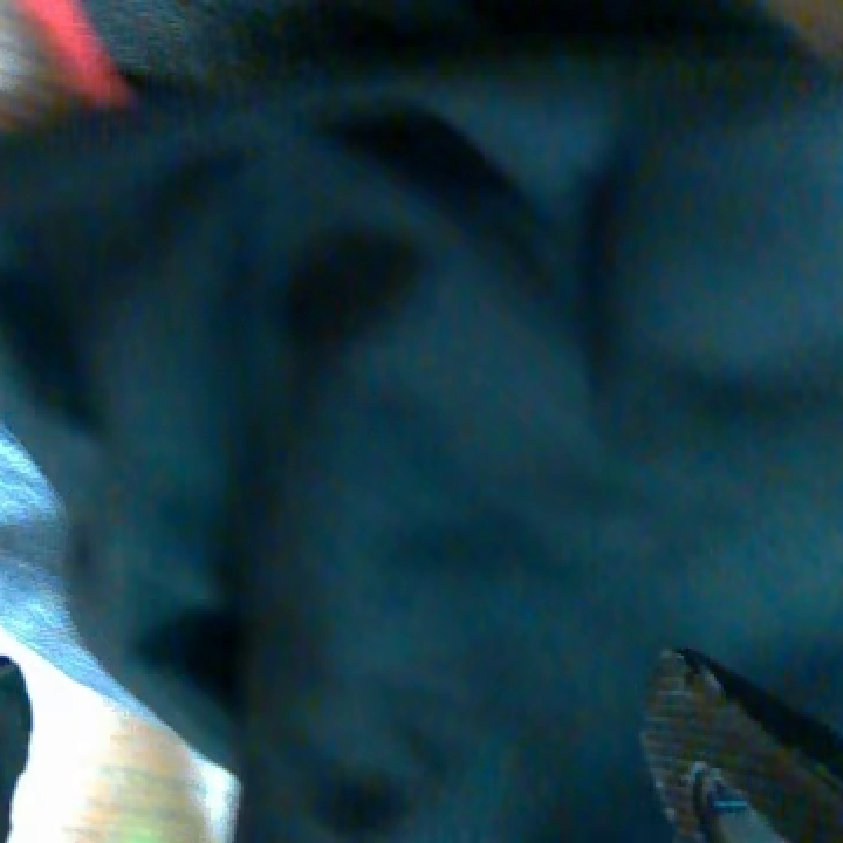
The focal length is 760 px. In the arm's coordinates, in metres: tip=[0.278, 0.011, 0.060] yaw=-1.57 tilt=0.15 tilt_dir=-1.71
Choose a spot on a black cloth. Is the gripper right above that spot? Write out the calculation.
Black cloth: at (513, 279)
Spot straight below the gripper: (307, 555)
Error right in the picture ≈ 0.036 m
Error up in the picture ≈ 0.038 m
Picture right, in the arm's axes = (cos(yaw), sin(yaw)) = (cos(-1.57), sin(-1.57)) = (0.001, -1.000)
Picture up, in the arm's axes = (-sin(yaw), cos(yaw)) = (1.000, 0.001)
Move = error right × picture right + error up × picture up = 0.036 × (0.001, -1.000) + 0.038 × (1.000, 0.001) = (0.038, -0.036) m
Target = tip + move = (0.278, 0.011) + (0.038, -0.036) = (0.316, -0.025) m
Distance to move = √(0.038² + (-0.036)²) = 0.052 m
Lined up (within 0.02 m)? 0.052 ≥ 0.02, so no
